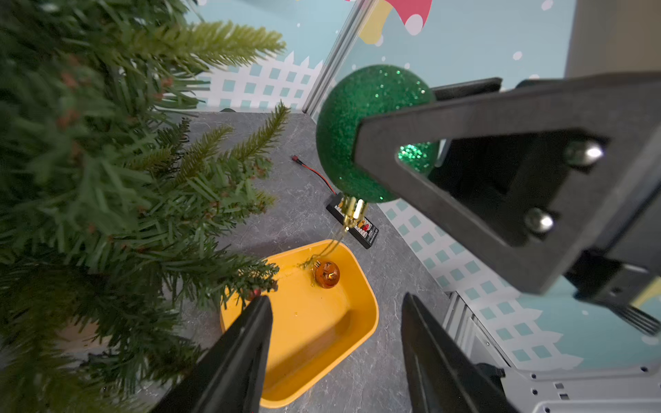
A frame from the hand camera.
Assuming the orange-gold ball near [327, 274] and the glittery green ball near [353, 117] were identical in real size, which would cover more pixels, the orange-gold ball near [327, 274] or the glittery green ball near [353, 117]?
the glittery green ball
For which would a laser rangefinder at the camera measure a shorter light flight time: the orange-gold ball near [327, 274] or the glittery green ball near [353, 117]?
the glittery green ball
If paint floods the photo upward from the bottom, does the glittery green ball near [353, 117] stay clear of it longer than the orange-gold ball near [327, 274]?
yes
